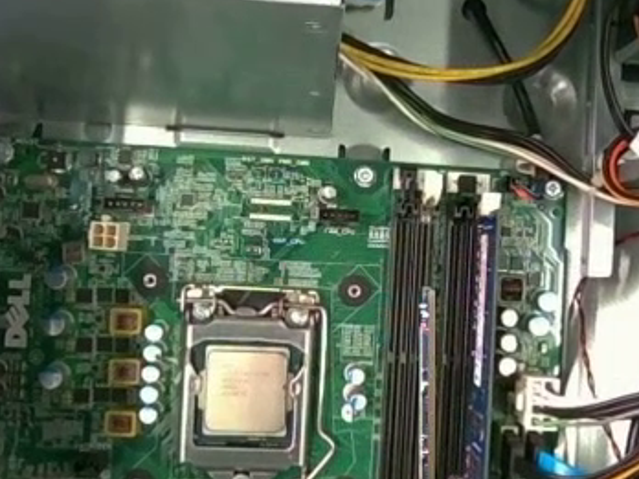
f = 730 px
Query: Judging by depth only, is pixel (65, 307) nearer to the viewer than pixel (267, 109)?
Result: no
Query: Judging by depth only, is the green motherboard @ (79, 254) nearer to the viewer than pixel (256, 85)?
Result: no
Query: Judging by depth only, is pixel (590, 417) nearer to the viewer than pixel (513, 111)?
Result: yes
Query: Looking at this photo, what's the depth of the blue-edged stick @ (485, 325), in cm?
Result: 24.7 cm
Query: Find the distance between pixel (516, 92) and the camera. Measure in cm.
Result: 28.6 cm
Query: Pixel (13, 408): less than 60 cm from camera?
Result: yes
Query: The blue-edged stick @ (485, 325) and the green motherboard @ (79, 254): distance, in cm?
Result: 14.7 cm
